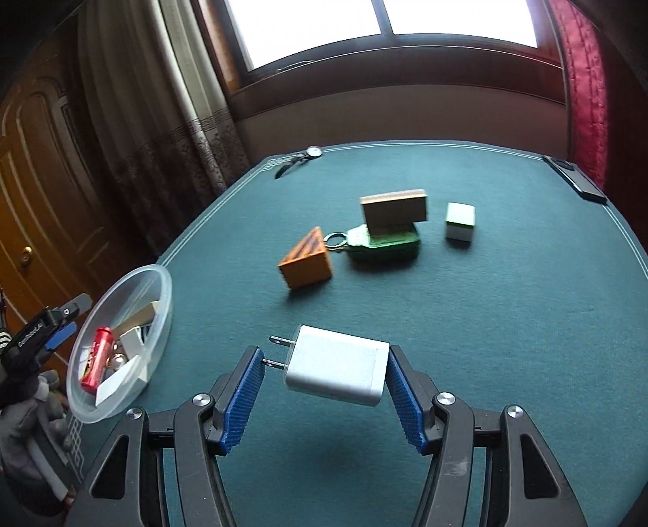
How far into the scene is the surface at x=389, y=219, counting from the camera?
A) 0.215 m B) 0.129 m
A
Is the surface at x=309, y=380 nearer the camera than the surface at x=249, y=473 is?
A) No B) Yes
B
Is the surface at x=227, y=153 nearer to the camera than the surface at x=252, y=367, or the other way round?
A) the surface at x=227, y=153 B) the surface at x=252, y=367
B
